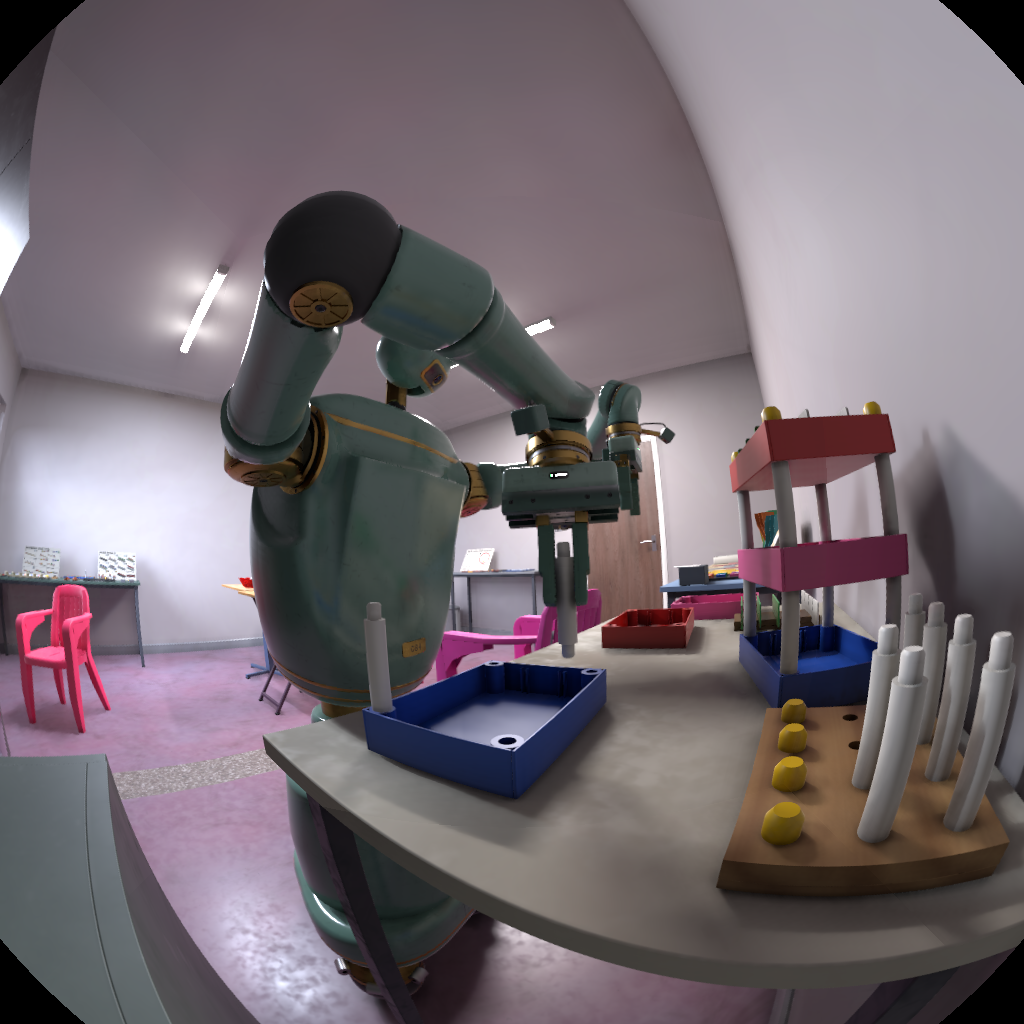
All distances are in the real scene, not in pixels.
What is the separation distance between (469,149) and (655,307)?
1829 millimetres

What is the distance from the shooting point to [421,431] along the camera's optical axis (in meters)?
0.636

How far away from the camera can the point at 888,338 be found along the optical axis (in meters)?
0.285

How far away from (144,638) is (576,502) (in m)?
4.510

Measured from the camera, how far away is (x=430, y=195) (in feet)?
5.079

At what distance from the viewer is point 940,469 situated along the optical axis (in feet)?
0.739

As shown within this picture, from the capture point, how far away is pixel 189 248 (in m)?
1.436

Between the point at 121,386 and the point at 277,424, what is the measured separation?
455.0cm

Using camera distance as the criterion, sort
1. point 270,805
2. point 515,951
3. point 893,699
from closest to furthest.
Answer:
point 893,699 → point 515,951 → point 270,805

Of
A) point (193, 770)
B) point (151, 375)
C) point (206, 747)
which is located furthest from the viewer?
point (151, 375)

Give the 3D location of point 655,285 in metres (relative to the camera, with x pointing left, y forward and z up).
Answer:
(-0.984, 2.333, 1.552)

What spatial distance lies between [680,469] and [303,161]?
366.6 centimetres

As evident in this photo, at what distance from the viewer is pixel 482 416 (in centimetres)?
489.9

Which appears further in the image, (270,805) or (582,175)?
(582,175)

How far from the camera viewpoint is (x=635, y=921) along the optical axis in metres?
0.103

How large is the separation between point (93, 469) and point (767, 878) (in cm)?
476.0

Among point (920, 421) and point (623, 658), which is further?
point (623, 658)

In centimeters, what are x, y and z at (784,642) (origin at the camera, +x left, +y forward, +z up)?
(-25.4, 30.1, -12.1)

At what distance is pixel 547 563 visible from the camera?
0.359 meters

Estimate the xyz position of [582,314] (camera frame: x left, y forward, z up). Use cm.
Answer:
(-53.0, 274.1, 148.4)

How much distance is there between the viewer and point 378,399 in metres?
4.125

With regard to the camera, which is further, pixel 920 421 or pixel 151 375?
pixel 151 375

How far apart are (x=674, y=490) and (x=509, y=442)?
6.664 feet
